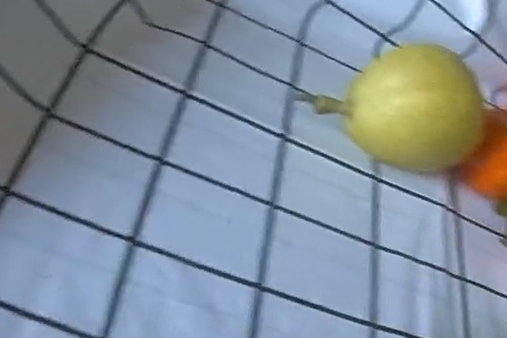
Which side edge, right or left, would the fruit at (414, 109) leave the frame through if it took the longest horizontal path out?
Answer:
left
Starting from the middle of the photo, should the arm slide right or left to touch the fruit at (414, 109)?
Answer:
right
